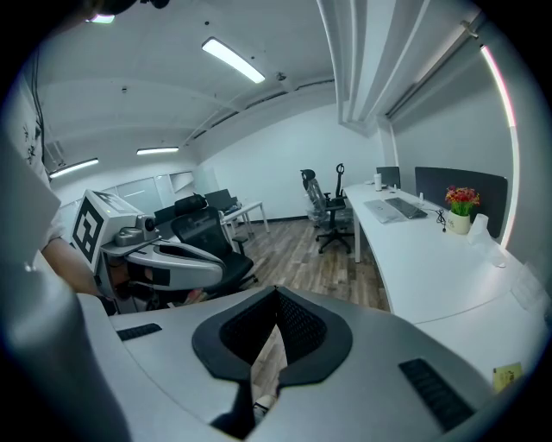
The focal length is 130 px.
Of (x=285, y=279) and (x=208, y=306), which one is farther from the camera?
(x=285, y=279)

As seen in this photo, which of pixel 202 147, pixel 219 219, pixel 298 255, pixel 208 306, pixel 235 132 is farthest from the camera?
pixel 202 147

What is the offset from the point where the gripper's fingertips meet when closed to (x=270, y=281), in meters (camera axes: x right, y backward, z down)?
(-0.070, -1.368, 0.628)

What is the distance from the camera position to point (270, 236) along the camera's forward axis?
2800mm

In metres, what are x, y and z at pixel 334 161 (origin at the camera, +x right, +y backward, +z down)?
(1.219, -2.498, -1.330)

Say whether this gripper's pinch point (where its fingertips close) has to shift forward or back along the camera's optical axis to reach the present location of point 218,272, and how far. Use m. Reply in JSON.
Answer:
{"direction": "forward", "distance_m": 0.027}

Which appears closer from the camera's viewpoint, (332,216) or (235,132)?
(332,216)

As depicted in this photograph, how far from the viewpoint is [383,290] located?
0.91m

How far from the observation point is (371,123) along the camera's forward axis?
163.3 centimetres

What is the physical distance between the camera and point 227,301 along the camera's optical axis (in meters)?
0.08

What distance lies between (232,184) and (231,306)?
13.484ft

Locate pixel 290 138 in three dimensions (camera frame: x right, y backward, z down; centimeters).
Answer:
(30.6, -267.4, -196.6)

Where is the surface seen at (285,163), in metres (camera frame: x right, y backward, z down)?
(0.214, -2.925, -1.439)

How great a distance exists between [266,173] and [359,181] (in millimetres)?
2173

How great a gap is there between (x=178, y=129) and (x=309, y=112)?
3.68 metres

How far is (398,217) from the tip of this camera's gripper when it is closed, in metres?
0.79

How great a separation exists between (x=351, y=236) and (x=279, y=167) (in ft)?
7.38

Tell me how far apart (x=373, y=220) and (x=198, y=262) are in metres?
0.82

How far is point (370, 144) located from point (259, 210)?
3.20m

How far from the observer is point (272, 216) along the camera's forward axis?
3628mm

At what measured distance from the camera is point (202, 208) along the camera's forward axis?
1.31 m

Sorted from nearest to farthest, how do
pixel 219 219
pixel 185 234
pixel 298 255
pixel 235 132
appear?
pixel 185 234 < pixel 219 219 < pixel 298 255 < pixel 235 132

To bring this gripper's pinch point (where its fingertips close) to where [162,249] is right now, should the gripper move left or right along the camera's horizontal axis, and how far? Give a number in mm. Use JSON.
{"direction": "left", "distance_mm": 147}

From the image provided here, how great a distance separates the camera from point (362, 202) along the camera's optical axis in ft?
3.32

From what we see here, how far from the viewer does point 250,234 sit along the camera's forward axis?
3239 mm

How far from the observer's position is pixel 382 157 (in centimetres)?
158.8

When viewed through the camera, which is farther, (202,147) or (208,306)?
(202,147)
